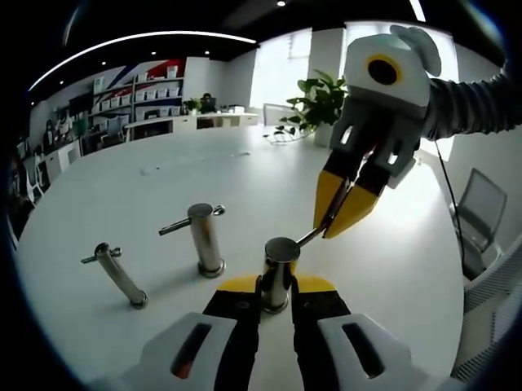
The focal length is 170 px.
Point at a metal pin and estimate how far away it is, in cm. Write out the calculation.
Pixel: (281, 250)
Opposite edges: (263, 273), (292, 277)
Size in the image = √((292 − 263)² + (277 − 273)²) = 29 px
Physical size ≈ 1.7 cm
Depth = focal length × physical size / size in the image = 170 × 1.7 / 29 = 10.0 cm
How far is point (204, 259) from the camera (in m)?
0.129
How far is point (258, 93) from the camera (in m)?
3.576
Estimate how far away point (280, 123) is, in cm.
157.7
